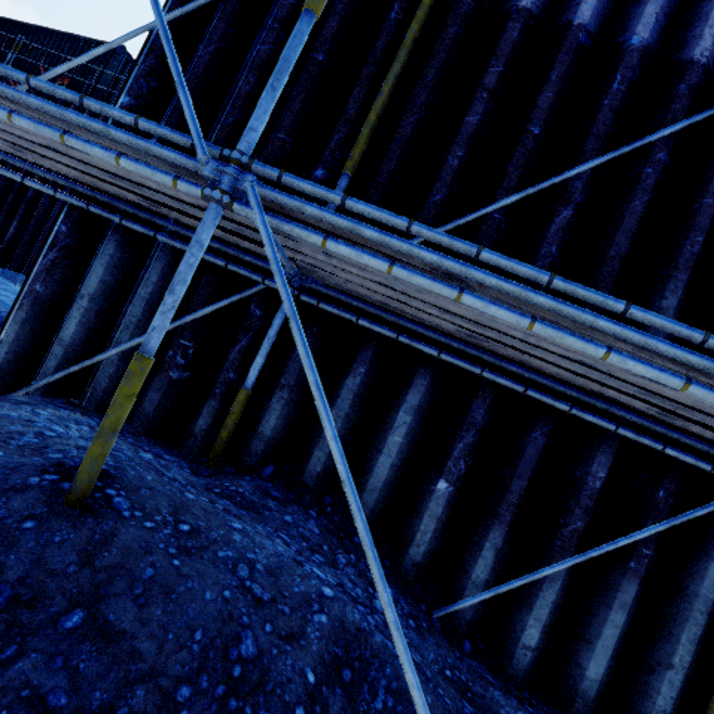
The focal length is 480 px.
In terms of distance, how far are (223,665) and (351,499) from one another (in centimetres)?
88

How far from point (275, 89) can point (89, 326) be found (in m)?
2.85

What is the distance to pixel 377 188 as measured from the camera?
415 centimetres

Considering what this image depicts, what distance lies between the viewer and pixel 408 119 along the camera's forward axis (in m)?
4.23

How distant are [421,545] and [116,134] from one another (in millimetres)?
3305

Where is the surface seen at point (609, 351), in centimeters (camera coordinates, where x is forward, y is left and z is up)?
(211, -112, 2)

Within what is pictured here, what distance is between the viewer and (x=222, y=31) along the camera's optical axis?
4.60m

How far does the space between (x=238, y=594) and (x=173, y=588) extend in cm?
31

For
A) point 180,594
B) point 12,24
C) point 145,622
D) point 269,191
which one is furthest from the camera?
point 12,24

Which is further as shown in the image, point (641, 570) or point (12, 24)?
point (12, 24)

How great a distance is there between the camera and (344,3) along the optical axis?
4.50m

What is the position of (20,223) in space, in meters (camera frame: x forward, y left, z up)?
(13.90, 9.58, 3.73)

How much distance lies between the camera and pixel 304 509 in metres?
3.50

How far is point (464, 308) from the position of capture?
2.93 meters

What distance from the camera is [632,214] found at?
3.87 meters

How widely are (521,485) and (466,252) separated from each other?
2110mm

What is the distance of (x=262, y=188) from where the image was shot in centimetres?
244

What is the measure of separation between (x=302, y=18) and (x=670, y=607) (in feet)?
14.8

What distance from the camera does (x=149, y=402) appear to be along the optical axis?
403 centimetres

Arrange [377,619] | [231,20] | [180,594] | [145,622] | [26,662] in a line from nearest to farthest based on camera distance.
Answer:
[26,662] → [145,622] → [180,594] → [377,619] → [231,20]

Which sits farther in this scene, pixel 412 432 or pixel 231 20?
pixel 231 20

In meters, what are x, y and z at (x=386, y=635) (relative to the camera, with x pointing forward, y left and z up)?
(2.58, -0.17, -1.58)
